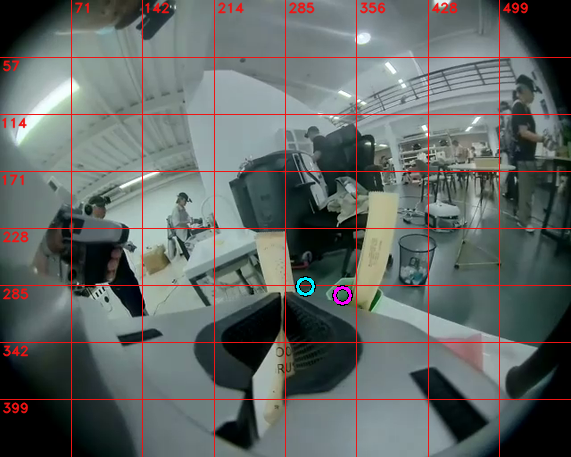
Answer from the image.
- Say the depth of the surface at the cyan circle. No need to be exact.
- about 101 cm
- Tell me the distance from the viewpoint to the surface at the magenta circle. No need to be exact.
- about 18 cm
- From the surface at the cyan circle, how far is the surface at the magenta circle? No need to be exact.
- about 90 cm
